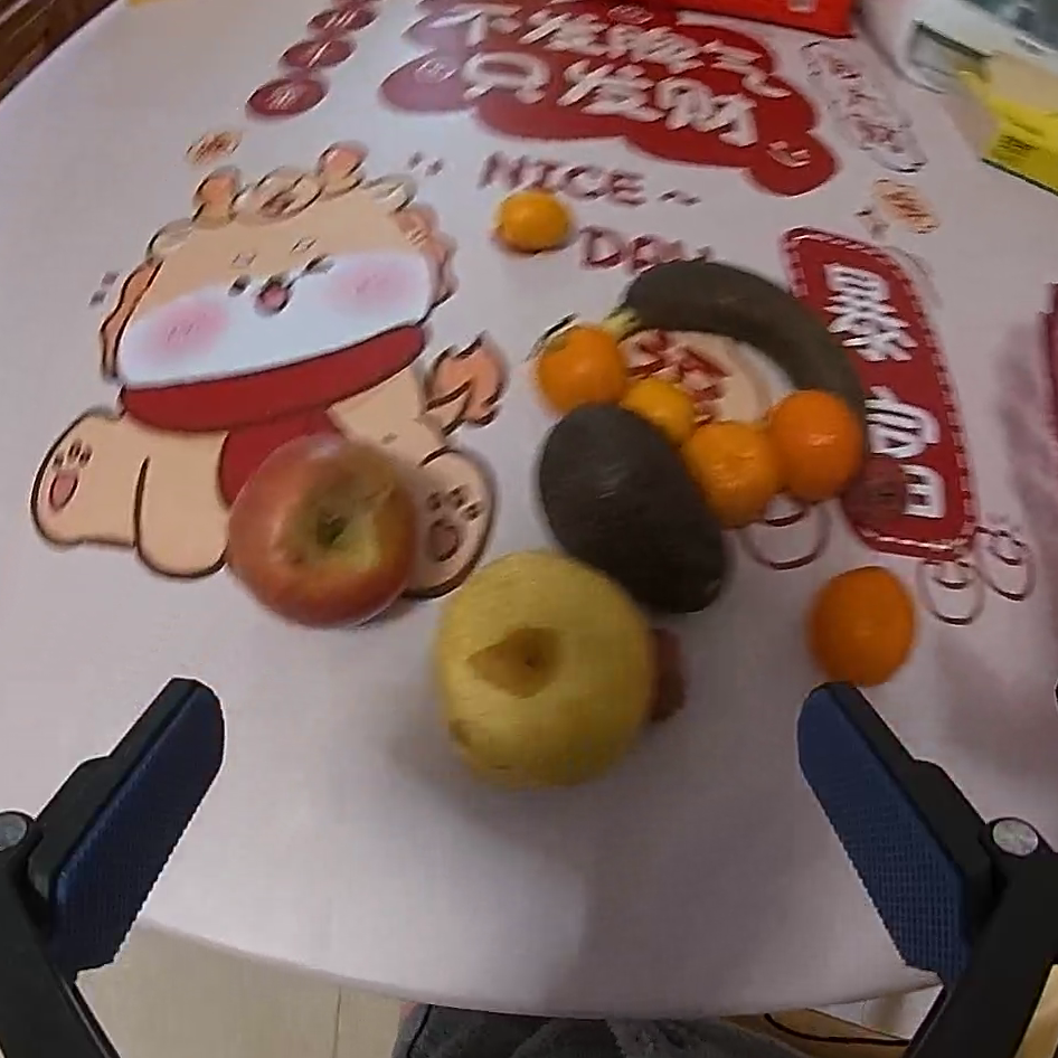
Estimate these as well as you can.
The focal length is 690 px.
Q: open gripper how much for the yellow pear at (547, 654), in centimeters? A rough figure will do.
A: About 6 centimeters across.
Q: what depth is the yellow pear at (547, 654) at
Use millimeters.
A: It's roughly 186 millimeters from the lens.
